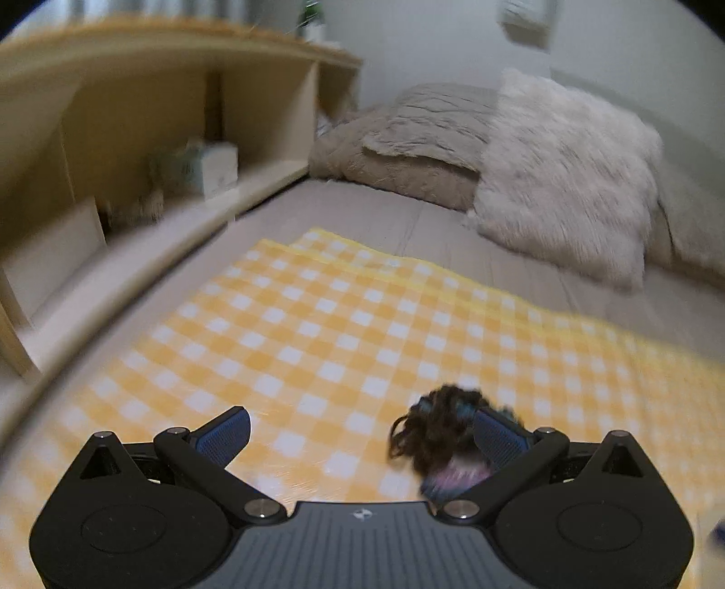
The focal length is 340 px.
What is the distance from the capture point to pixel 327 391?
0.27 m

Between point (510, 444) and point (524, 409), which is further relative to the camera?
point (524, 409)

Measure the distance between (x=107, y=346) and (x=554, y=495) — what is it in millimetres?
359

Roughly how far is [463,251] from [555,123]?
297mm

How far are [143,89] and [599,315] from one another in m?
0.84

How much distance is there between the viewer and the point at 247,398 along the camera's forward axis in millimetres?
249

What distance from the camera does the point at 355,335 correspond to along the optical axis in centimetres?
32.2

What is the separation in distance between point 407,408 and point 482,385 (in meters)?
0.08

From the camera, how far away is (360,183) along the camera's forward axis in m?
0.66

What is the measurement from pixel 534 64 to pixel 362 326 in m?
0.95

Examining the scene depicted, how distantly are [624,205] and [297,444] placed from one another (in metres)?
0.60

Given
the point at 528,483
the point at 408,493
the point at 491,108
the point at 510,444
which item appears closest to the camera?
the point at 528,483

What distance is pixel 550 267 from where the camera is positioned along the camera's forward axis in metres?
0.49

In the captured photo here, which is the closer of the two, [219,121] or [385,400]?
[385,400]

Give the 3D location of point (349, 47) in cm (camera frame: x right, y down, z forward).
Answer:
(-3.8, -84.7, 74.7)

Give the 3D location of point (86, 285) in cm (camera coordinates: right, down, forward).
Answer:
(-32.3, -5.3, 29.6)

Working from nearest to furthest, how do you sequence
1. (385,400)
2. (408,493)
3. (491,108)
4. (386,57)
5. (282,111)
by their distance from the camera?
(408,493) < (385,400) < (491,108) < (282,111) < (386,57)

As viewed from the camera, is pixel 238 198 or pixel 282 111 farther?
pixel 282 111

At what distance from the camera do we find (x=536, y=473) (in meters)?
0.07

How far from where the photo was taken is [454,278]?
0.42 metres

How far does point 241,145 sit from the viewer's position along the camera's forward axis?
2.247ft

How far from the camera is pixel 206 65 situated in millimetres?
432

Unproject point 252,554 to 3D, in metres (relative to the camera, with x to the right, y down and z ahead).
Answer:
(-0.019, 0.038, 0.046)
